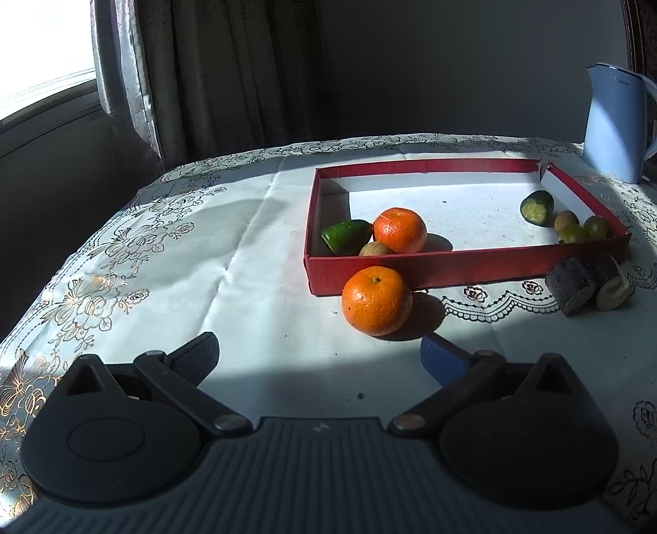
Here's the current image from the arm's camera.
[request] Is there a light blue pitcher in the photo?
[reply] Yes, there is.
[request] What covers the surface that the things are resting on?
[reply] A white tablecloth with floral patterns
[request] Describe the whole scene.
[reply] A shallow red box with a white interior sits on a table, holding an orange fruit and several green and brownish items, with another orange fruit in front of it. Two dark, cut cylindrical pieces lie beside the box, and a light blue pitcher stands at the back right. Sunlight comes from a window on the left, and a black gripper is in the foreground.
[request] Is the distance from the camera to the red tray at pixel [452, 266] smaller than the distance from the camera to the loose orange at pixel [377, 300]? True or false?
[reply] False.
